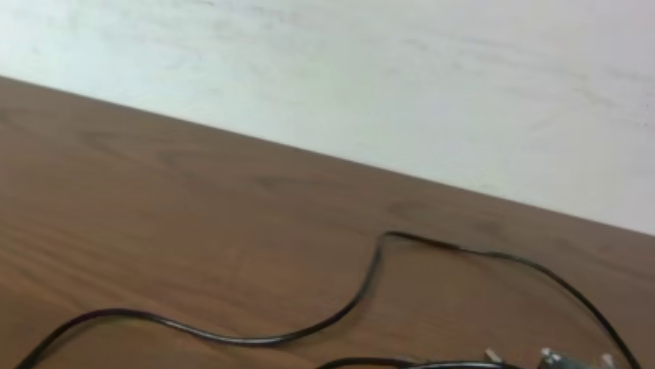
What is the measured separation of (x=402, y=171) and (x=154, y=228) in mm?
292

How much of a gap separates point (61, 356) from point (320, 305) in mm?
178

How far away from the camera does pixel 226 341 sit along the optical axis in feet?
1.074

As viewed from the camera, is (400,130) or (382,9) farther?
(400,130)

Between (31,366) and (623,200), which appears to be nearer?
(31,366)

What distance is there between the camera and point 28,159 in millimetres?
471

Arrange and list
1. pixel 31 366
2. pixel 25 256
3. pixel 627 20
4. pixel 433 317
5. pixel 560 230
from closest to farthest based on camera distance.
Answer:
pixel 31 366, pixel 25 256, pixel 433 317, pixel 627 20, pixel 560 230

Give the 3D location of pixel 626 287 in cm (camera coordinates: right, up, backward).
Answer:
(25.7, -9.1, -49.8)

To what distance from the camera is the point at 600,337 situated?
0.424 meters

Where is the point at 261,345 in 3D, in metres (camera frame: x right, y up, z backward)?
(-0.043, -0.103, -0.333)

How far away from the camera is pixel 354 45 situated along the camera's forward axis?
0.555 metres

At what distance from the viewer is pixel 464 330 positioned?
39.5 cm

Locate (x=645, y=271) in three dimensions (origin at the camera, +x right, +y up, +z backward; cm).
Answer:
(29.0, -8.2, -52.9)

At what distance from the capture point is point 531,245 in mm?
528

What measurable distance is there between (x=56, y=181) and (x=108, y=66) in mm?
203

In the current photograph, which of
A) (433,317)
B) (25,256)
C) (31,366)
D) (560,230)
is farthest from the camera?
(560,230)

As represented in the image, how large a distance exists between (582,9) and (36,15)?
1.864 ft

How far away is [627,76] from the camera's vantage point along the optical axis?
54.0 cm

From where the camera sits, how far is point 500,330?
402mm

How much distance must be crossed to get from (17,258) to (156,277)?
10.1 centimetres

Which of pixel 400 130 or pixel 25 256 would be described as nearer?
pixel 25 256

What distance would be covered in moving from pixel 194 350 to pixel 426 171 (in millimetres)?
361

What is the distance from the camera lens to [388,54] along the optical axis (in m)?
0.555
